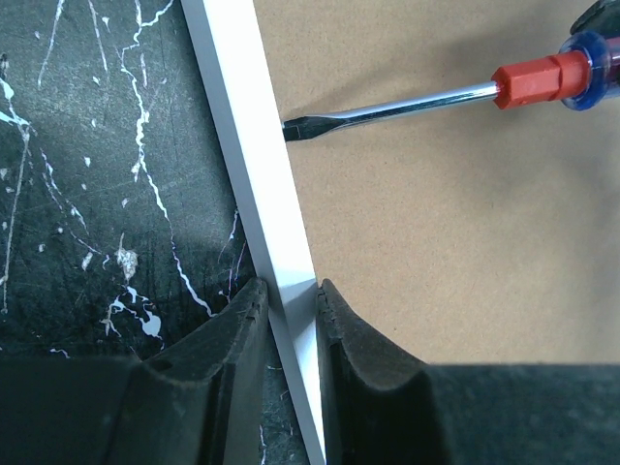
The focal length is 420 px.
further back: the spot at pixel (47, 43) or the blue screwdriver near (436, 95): the blue screwdriver near (436, 95)
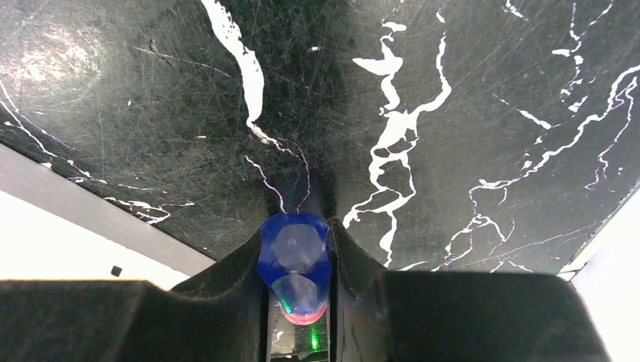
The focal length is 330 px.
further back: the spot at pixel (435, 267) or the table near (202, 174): the spot at pixel (435, 267)
